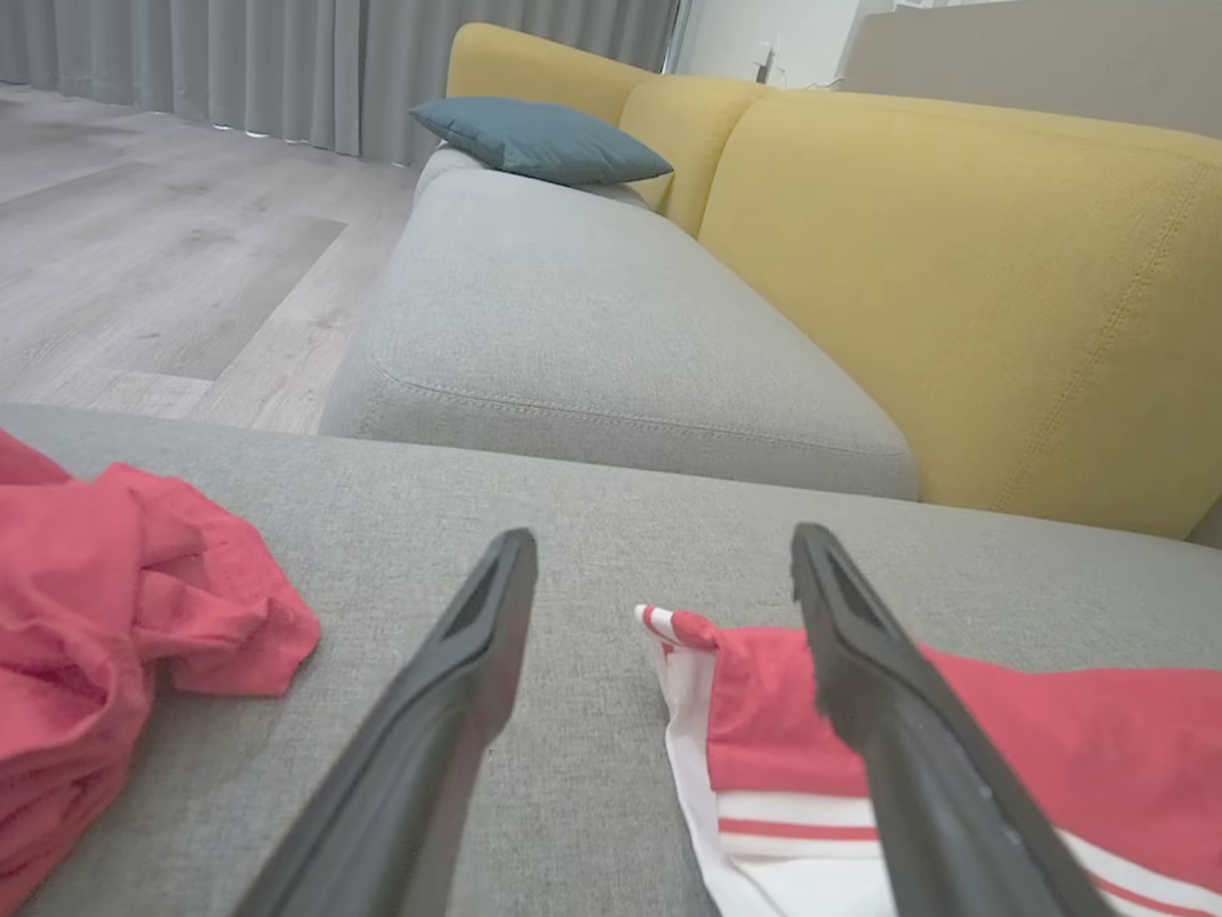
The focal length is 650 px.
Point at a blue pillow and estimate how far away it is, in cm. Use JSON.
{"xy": [543, 141], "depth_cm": 143.8}
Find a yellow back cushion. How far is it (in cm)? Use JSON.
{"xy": [1063, 278], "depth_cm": 57.9}
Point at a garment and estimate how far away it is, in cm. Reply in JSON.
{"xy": [12, 580], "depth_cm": 13.6}
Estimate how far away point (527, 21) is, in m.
3.002
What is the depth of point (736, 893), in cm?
16.0
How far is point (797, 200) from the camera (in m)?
1.080
